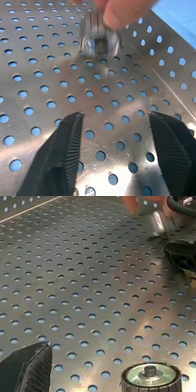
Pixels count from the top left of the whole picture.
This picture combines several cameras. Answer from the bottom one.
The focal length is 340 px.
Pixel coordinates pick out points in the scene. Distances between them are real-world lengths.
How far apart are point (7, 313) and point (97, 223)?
0.206m

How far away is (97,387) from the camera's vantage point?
0.737ft

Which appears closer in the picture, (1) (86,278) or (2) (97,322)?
(2) (97,322)

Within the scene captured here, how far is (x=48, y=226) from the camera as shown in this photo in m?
0.438

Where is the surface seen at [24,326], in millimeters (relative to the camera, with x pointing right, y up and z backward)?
(-60, -27, -276)

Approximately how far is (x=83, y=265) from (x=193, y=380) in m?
0.174

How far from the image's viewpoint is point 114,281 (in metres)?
0.333

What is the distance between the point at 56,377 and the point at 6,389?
0.528 ft

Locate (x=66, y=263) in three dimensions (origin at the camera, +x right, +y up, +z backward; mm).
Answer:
(-33, 31, -360)

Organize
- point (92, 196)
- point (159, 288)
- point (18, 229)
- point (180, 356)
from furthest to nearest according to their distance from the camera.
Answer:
1. point (92, 196)
2. point (18, 229)
3. point (159, 288)
4. point (180, 356)

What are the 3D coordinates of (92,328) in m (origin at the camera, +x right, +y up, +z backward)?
(-0.005, -0.028, -0.274)

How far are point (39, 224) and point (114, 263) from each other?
0.453 feet

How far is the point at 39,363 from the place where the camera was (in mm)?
91

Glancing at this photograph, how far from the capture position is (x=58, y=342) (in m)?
0.262

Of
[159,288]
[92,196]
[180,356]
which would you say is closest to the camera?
[180,356]

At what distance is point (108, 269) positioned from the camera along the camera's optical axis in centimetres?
35.0

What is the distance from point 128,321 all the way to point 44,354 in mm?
190

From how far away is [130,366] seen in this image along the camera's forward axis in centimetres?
21.9

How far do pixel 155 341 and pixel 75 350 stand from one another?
62 millimetres

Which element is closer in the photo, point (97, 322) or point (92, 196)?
point (97, 322)

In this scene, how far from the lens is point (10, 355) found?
92mm

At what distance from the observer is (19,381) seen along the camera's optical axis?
0.078m
